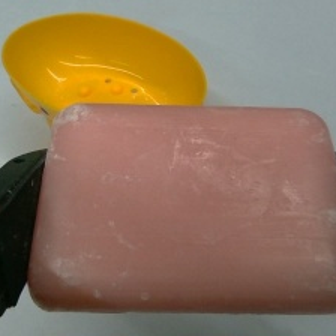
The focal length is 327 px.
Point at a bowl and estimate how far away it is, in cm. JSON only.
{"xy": [102, 66], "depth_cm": 21.6}
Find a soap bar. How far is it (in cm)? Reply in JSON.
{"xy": [194, 207], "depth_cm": 7.4}
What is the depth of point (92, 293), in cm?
6.7
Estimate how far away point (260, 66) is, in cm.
24.7
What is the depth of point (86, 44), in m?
0.210
